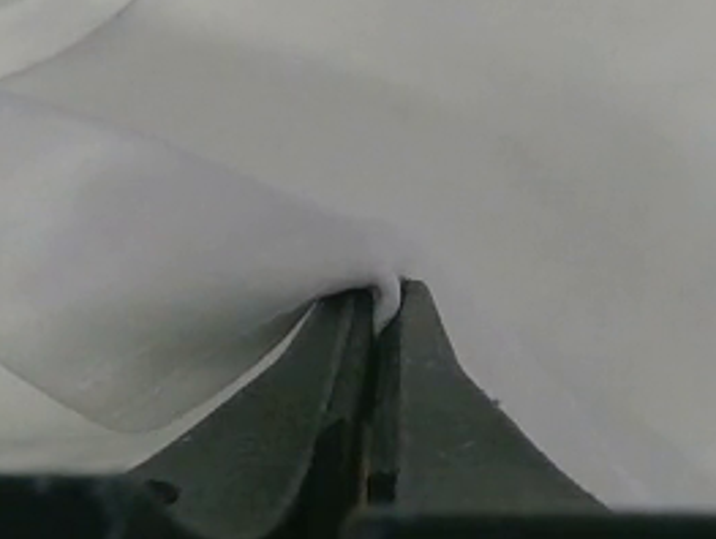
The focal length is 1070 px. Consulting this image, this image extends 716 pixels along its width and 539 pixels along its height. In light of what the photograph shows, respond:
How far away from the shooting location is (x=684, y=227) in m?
0.288

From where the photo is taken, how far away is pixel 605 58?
0.905ft

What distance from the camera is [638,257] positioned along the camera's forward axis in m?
0.285

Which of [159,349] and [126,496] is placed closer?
[126,496]

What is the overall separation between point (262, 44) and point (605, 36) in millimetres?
92

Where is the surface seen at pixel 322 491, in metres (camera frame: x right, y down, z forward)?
(-0.002, 0.016, 0.079)

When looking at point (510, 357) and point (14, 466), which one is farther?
point (510, 357)

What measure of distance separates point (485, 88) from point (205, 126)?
71 mm

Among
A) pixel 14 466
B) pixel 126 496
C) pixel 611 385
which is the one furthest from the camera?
pixel 611 385

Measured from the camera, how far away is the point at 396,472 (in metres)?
0.083

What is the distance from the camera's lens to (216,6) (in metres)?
0.248

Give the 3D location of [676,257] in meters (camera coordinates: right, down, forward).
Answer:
(0.088, -0.003, 0.289)

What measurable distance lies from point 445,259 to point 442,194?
1.7 centimetres

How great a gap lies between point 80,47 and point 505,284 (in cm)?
11.9

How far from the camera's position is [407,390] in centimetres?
10.1

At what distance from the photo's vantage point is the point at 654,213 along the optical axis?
0.936 ft

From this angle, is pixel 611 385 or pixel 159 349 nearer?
pixel 159 349

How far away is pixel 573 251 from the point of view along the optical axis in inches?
11.02

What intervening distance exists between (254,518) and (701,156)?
243 millimetres

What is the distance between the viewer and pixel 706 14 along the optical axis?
0.282 m

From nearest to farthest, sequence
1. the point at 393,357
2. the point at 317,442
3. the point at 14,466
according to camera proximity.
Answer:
the point at 317,442
the point at 393,357
the point at 14,466

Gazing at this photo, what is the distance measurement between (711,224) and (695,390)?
0.153 ft

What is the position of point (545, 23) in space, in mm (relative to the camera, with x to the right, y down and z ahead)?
(49, -64, 270)
